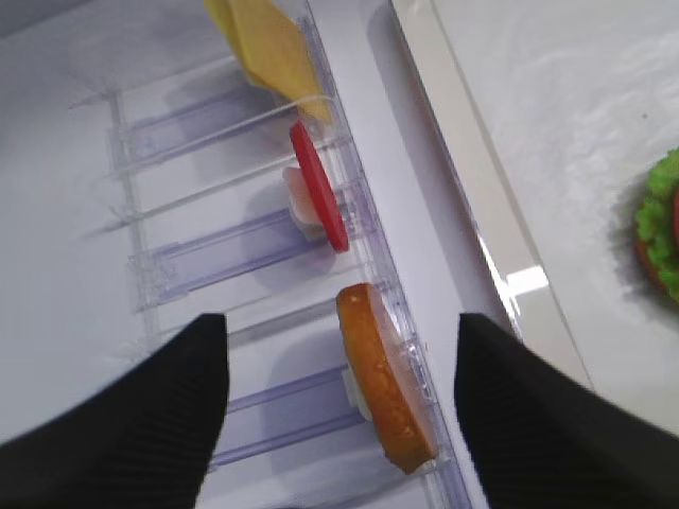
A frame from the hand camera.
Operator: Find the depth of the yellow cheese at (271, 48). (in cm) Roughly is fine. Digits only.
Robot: 34
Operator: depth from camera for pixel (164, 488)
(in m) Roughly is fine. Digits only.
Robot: 0.08
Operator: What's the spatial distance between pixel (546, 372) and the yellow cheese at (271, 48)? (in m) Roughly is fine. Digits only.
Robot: 0.29
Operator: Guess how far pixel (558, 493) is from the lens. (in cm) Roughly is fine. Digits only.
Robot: 7
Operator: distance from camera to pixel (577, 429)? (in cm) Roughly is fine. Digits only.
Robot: 7
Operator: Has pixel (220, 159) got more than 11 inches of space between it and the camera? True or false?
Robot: True.
